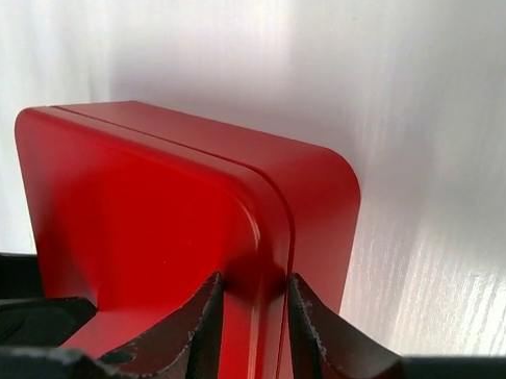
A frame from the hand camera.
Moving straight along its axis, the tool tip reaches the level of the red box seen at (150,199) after 3.2 cm.
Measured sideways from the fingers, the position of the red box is 4.3 cm to the left.
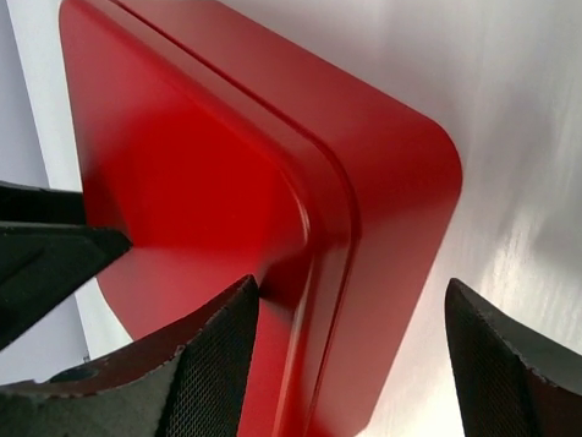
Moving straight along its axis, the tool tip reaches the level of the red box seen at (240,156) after 2.0 cm.
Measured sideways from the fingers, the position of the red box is 3.1 cm to the left.
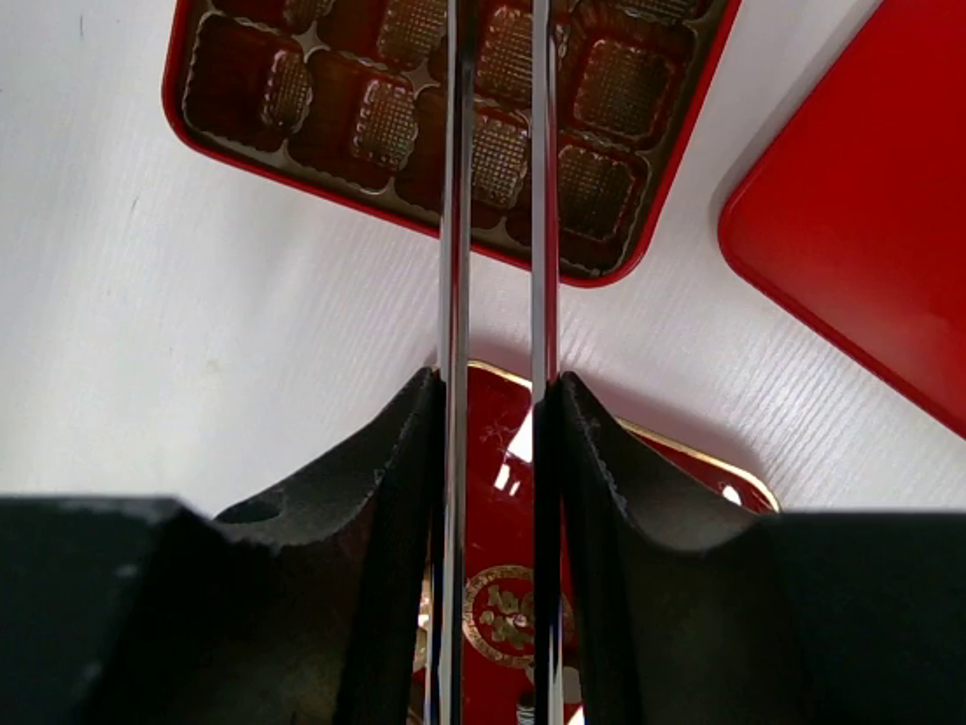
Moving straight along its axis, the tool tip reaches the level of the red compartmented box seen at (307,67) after 14.3 cm.
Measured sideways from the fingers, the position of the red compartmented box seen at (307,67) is 7.2 cm to the left.
